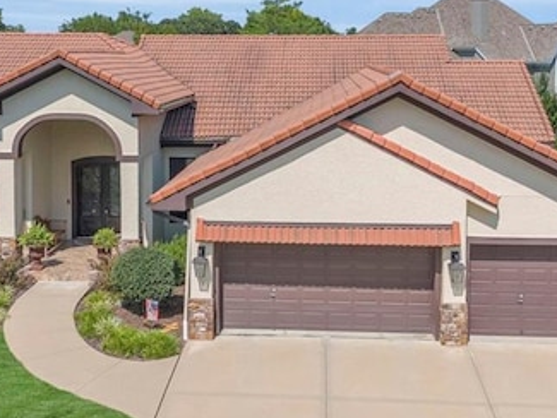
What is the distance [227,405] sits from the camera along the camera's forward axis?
16.7 metres

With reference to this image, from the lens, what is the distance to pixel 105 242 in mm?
24995

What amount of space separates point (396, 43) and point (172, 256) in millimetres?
12682

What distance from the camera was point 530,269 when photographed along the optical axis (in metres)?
20.6

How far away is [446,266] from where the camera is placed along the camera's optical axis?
801 inches

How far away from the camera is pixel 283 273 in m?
20.8

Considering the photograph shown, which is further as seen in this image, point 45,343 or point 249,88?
point 249,88

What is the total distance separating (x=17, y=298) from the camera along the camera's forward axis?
22.7m

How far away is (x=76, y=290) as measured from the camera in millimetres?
23386

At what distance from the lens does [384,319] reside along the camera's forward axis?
68.1 feet

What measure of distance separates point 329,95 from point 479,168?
565 centimetres

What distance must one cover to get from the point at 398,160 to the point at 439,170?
78cm

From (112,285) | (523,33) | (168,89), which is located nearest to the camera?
(112,285)

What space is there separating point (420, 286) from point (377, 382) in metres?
3.28

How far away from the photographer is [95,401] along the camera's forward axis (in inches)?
665

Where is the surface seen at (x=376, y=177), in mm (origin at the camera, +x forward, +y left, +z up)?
(20164, -1808, 587)

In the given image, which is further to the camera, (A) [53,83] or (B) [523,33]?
(B) [523,33]

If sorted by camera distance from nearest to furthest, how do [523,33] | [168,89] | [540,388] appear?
[540,388], [168,89], [523,33]

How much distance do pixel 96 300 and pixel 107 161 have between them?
704 cm

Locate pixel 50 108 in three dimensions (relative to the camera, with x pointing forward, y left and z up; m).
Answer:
(24.82, 5.33, 2.35)

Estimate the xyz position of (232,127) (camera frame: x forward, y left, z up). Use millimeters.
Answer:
(28100, 1214, 2130)

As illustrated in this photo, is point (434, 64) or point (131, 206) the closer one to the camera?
point (131, 206)

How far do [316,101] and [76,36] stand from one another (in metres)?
8.94
